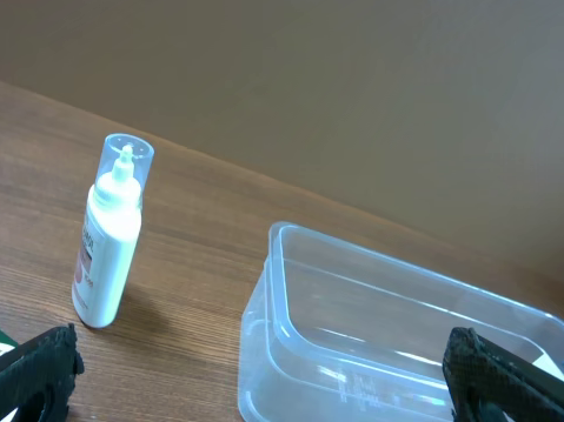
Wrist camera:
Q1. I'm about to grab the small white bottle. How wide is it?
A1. About 34 millimetres.

